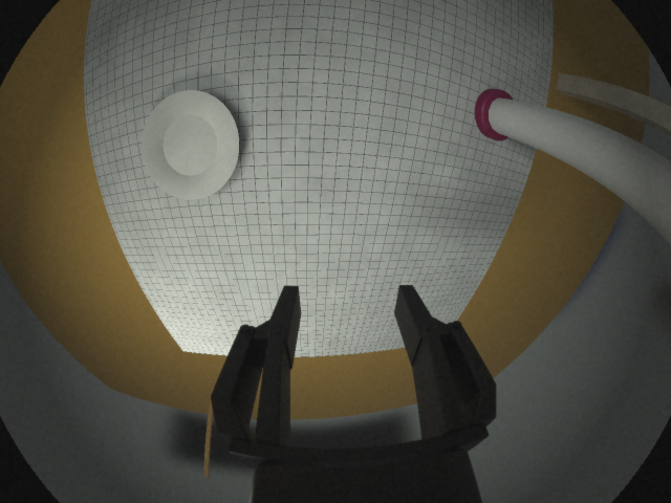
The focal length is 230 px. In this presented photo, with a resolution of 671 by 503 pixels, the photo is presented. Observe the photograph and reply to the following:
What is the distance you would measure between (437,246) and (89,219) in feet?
5.99

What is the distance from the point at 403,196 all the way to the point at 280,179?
0.19 metres

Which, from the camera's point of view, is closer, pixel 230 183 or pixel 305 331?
pixel 230 183

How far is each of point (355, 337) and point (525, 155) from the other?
59.1 cm

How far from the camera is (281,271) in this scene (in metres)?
0.42

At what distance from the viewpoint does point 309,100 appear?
25.6 cm

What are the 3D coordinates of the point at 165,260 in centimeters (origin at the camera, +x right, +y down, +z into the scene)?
(-33.3, 1.7, 37.0)

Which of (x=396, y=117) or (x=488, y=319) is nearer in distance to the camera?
(x=396, y=117)

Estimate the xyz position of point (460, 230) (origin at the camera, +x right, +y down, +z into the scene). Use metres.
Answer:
(0.248, -0.043, 0.414)

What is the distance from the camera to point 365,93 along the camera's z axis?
258 mm

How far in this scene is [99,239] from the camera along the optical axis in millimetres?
960

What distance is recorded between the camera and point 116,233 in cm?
31.5

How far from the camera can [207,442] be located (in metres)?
1.53

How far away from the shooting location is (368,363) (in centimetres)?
214.5

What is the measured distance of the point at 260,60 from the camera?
8.40 inches

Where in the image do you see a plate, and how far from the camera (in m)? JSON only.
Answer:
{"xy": [190, 145], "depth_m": 0.260}

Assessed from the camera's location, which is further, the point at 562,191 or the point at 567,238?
the point at 567,238

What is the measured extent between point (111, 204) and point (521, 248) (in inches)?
89.32
